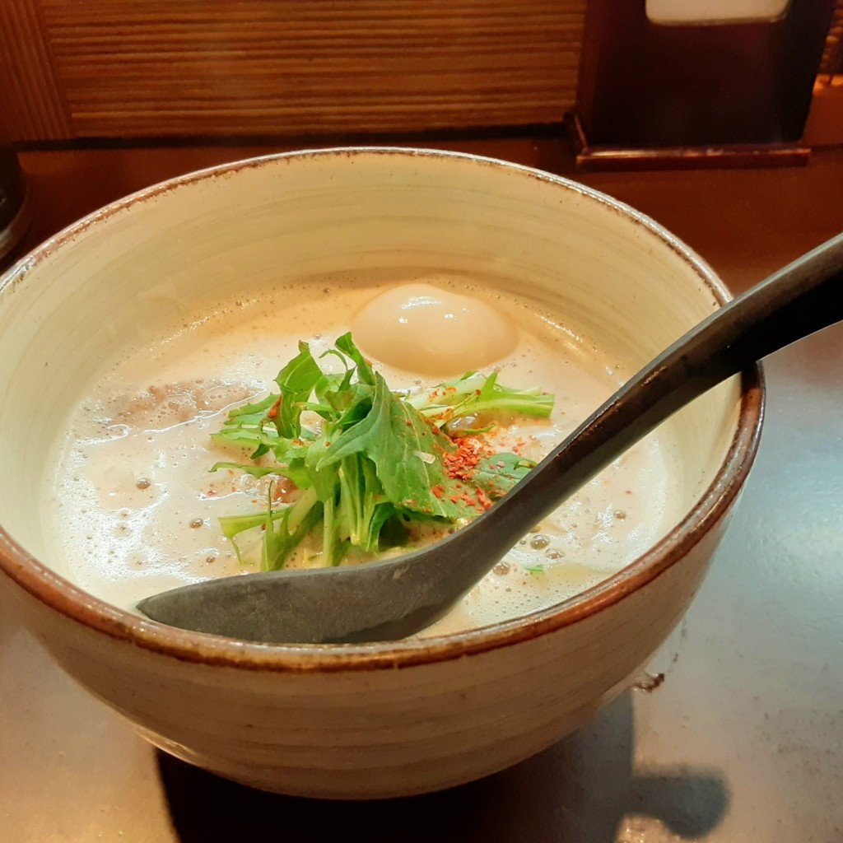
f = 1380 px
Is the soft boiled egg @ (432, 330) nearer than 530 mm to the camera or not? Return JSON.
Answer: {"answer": true}
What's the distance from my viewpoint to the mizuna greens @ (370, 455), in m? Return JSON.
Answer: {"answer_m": 0.332}
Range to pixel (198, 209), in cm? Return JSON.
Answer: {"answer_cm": 39.9}
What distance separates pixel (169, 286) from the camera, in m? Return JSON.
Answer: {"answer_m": 0.409}
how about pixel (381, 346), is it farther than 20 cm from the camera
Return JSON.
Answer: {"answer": true}
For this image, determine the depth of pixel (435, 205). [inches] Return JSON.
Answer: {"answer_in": 16.3}
